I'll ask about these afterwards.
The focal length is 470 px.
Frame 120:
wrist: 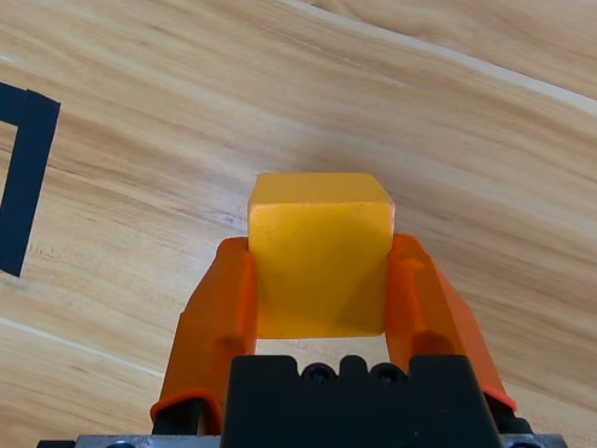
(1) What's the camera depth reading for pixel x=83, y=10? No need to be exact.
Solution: 242 millimetres
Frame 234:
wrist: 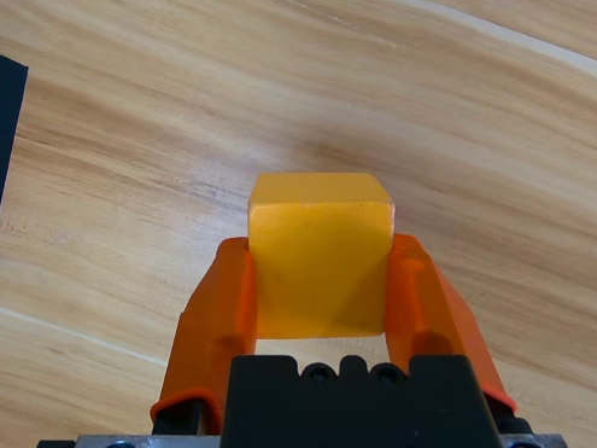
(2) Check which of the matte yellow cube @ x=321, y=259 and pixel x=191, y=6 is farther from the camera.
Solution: Pixel x=191, y=6
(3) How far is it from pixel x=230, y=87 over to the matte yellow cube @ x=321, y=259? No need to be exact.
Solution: 131 millimetres
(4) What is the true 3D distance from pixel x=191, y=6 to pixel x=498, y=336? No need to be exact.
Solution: 229 millimetres
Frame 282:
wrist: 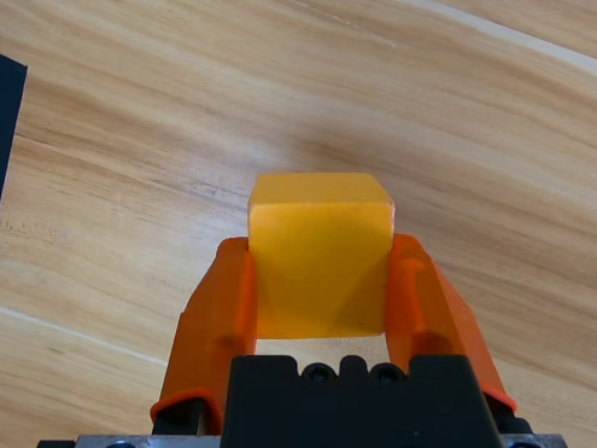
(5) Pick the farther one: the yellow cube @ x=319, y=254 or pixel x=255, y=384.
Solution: The yellow cube @ x=319, y=254
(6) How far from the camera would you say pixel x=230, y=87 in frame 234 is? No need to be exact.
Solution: 230 millimetres
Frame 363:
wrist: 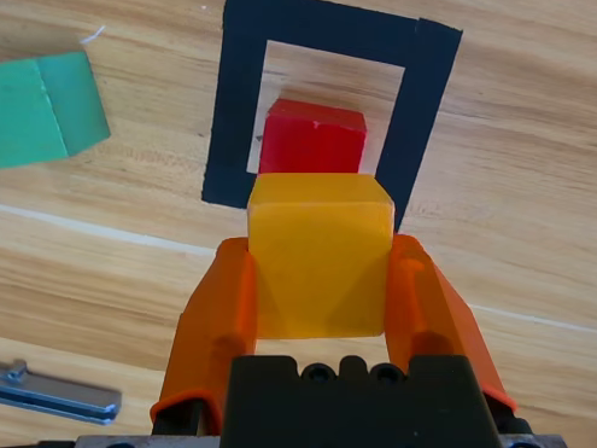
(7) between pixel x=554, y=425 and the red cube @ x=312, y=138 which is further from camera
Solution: Pixel x=554, y=425
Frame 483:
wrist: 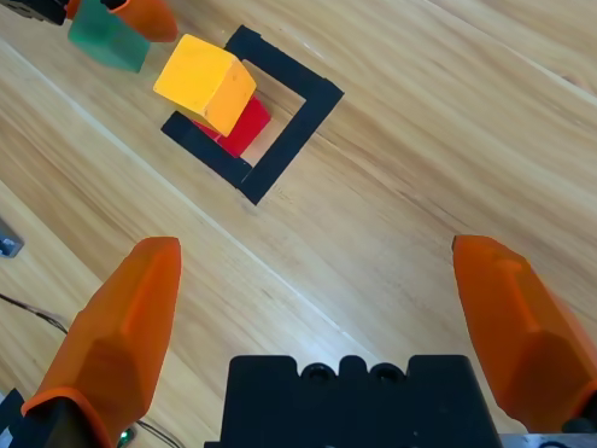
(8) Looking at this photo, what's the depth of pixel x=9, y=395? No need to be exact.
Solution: 364 millimetres
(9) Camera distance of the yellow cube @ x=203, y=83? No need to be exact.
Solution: 274 millimetres
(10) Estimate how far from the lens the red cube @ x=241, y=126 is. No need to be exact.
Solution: 322 millimetres
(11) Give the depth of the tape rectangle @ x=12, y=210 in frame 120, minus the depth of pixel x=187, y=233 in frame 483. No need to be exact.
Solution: -87 millimetres
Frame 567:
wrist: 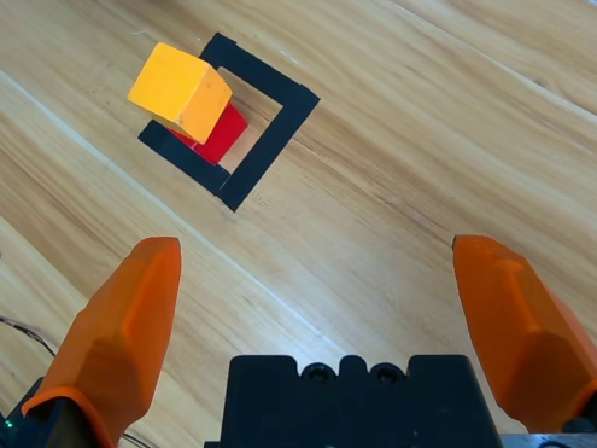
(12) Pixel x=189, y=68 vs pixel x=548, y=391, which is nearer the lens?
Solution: Pixel x=548, y=391
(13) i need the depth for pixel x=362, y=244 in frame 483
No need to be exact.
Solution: 319 millimetres
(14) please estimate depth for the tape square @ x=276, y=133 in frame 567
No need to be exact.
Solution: 344 millimetres
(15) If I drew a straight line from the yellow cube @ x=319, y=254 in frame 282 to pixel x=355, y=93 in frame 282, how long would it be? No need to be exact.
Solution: 121 millimetres
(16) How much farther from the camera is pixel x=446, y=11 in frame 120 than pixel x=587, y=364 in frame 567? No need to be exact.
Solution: 141 millimetres
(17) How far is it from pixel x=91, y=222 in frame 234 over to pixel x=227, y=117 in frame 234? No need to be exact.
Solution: 91 millimetres
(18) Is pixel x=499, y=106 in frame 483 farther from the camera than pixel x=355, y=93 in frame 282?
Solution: Yes
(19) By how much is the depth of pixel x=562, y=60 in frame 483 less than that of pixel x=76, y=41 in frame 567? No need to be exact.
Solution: 88 millimetres
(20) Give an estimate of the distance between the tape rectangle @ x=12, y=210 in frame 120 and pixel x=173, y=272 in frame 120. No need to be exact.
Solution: 96 millimetres
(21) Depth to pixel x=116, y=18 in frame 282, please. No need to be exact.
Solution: 226 millimetres
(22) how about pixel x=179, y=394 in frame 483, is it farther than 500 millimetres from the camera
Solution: No
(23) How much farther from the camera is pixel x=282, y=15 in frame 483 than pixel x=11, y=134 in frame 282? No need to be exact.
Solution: 120 millimetres
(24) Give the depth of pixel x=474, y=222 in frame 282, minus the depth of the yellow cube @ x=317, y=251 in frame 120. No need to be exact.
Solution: 103 millimetres
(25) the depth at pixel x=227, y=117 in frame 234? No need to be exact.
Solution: 234 millimetres
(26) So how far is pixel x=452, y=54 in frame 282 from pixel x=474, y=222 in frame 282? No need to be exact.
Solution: 82 millimetres
